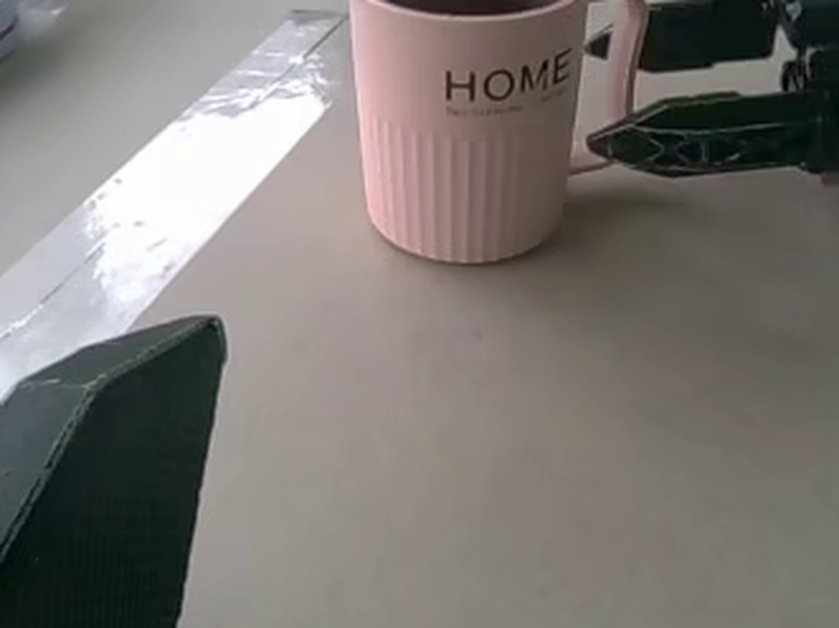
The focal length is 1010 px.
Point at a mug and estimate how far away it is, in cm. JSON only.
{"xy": [472, 163], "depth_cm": 33.3}
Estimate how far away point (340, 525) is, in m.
0.269
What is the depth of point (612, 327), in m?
0.330
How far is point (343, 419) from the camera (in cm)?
29.8
